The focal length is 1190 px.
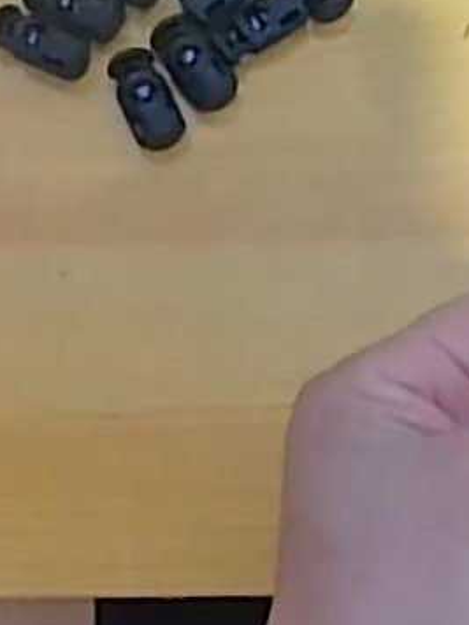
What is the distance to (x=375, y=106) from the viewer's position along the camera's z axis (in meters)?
0.332

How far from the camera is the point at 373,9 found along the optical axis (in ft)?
1.111

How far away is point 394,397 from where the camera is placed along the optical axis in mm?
222

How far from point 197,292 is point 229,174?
35mm

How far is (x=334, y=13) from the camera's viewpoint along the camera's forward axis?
337mm

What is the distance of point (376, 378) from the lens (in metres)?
0.225

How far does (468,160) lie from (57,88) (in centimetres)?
11.8

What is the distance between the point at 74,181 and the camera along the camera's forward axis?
337mm

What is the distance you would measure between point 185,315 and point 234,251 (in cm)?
2.2

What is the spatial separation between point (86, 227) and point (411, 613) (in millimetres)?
173

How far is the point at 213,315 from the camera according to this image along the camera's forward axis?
1.056ft

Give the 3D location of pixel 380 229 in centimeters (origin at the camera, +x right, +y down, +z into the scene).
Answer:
(4.0, -2.3, 32.2)

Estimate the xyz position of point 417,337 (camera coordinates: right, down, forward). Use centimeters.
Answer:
(3.6, 0.5, 23.4)

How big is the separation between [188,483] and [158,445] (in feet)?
0.042

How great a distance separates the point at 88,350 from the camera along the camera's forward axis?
1.047ft

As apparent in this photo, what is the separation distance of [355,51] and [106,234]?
8.7 centimetres

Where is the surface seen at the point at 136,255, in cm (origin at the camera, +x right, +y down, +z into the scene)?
(-2.6, -1.5, 32.9)

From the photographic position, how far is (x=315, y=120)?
334mm
